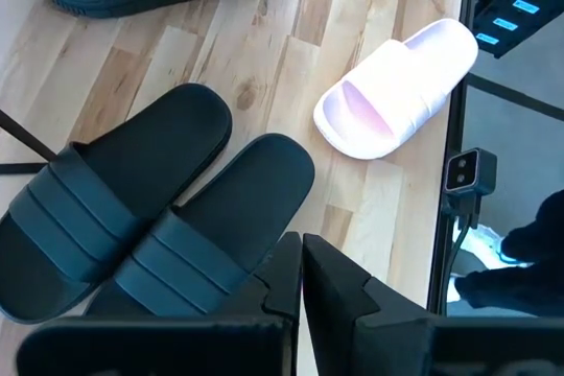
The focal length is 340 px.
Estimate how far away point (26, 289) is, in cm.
27.0
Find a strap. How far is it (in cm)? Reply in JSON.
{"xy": [193, 271], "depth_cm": 26.6}
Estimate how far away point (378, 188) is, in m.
0.392
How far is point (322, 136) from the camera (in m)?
0.393
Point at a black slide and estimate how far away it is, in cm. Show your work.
Position in the image: (77, 219)
Opposite edges: (58, 155), (142, 234)
Size in pixels = √((142 - 58)² + (234 - 155)²) = 115 px
Physical size ≈ 8.9 cm
Distance from the camera = focal length × physical size / size in pixels = 340 × 8.9 / 115 = 26.3 cm
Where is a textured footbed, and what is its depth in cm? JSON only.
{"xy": [149, 157], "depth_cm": 30.5}
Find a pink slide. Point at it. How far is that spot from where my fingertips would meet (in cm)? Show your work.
Where the fingertips would meet: pixel (307, 249), depth ≈ 11.0 cm
Pink slide: pixel (391, 93), depth ≈ 35.0 cm
Forward = object depth - fingertip depth = 35.0 - 11.0 = 24.0 cm
Right of the fingertips ≈ 10.9 cm
Down from the fingertips ≈ -12.0 cm
Total distance = √(forward² + right² + down²) = √(24.0² + 10.9² + (-12.0)²) = 29.0 cm
